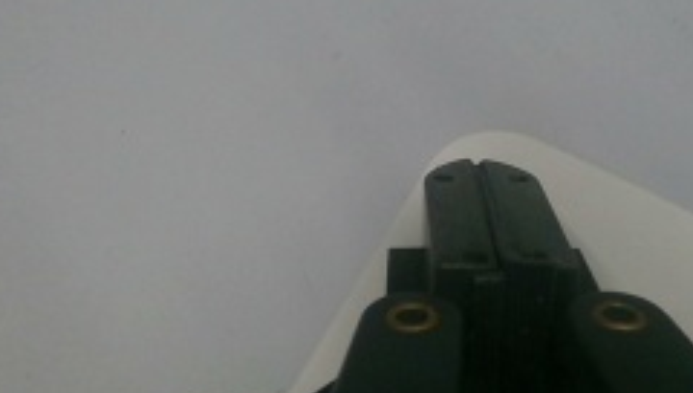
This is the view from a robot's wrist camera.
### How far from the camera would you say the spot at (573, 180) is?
11.7 cm

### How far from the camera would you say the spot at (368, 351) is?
6.6 cm

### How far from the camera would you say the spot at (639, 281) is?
10.8 cm

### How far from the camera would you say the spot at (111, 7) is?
18.1 cm

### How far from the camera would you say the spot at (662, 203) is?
11.4 cm

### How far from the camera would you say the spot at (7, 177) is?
16.0 cm

